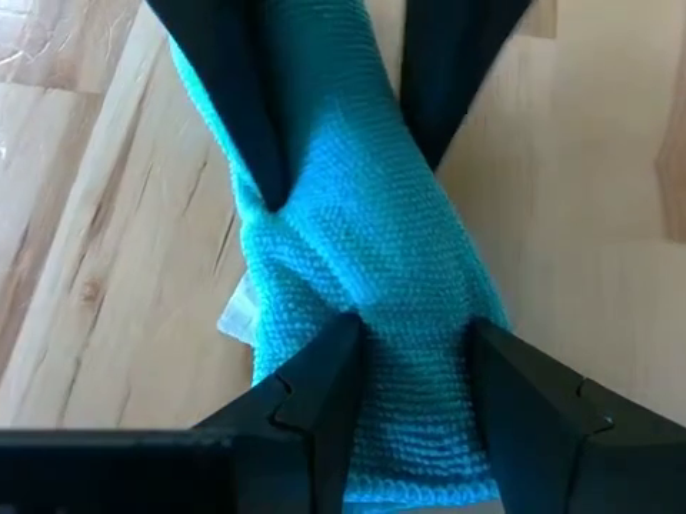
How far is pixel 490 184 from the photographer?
4.95 inches

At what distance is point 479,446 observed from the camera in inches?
3.71

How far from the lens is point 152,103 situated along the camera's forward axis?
131mm

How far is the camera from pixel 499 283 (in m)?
0.117

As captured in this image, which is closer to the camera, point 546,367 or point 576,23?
point 546,367

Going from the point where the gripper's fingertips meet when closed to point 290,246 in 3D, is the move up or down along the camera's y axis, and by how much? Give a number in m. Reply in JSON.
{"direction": "up", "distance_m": 0.023}

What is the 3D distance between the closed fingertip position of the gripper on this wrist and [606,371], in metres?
0.048

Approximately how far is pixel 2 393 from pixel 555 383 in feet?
0.389

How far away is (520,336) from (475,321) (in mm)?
22

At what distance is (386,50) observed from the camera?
138 mm

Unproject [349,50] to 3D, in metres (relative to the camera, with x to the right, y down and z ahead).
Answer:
(0.002, -0.051, 0.114)

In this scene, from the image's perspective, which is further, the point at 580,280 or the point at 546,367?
the point at 580,280

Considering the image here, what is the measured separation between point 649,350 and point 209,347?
0.110 metres

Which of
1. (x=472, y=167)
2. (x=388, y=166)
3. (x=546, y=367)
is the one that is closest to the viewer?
(x=546, y=367)

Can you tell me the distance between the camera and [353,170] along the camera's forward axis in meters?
0.102

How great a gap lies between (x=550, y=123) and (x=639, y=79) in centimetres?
3.4

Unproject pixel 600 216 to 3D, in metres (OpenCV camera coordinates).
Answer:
(0.071, -0.011, 0.122)

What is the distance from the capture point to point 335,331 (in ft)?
0.310

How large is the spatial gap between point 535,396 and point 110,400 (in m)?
0.093

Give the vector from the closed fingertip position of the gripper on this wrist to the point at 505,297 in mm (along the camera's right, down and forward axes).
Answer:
(23, -10, 8)

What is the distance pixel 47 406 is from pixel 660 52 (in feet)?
0.641

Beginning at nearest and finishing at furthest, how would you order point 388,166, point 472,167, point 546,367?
point 546,367 < point 388,166 < point 472,167

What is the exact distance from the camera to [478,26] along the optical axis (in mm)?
79

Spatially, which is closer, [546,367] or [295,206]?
[546,367]

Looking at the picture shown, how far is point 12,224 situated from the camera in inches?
4.77

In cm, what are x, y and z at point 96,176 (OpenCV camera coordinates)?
(-6.4, -2.1, 12.5)

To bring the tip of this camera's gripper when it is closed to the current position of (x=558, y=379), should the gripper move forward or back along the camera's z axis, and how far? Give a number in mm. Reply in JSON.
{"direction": "back", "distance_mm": 36}
